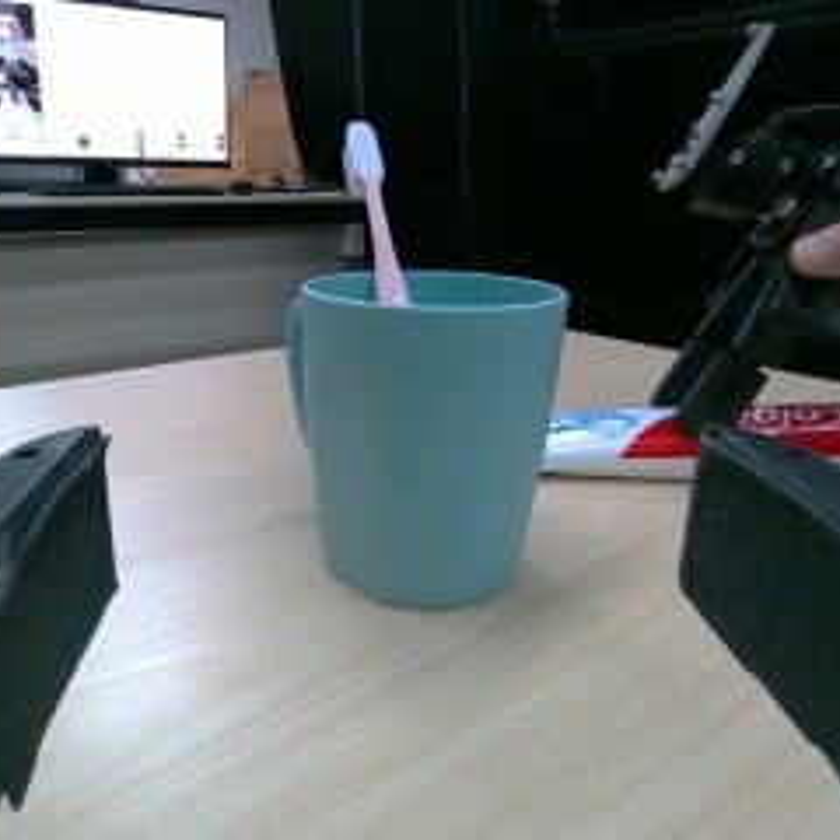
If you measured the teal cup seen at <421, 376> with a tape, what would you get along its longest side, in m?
0.126 m
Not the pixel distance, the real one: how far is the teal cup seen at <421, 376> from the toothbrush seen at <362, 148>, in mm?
129 mm
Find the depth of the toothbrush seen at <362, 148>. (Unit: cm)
30.3 cm
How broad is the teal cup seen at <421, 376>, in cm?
7.7 cm
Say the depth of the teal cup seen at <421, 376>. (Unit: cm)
21.8 cm
